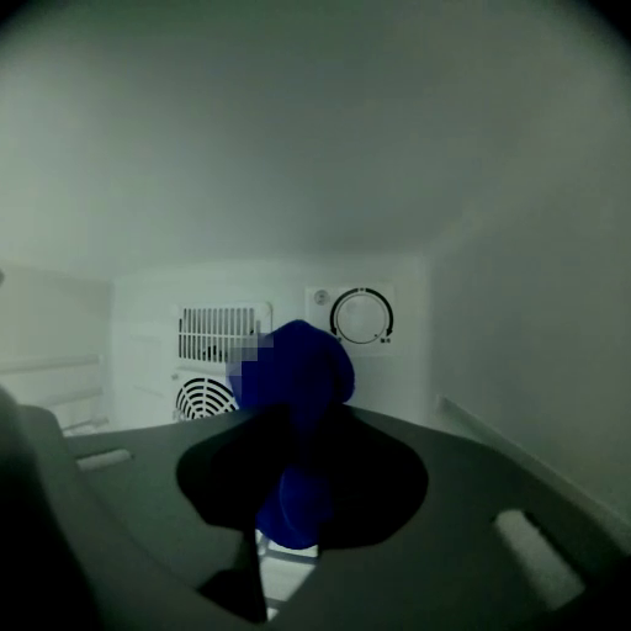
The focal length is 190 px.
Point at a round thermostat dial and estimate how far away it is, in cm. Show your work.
Position in the image: (360, 318)
Edges: (335, 318), (386, 318)
Span in the image = 386 − 335 = 51 px
Physical span ≈ 3.6 cm
Distance from the camera = focal length × physical span / span in the image = 190 × 3.6 / 51 = 13.4 cm
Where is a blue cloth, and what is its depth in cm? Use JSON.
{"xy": [300, 369], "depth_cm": 9.1}
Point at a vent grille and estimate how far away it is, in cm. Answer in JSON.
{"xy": [210, 332], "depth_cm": 14.8}
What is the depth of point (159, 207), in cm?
6.8
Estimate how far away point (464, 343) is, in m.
0.084
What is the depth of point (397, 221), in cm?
8.5
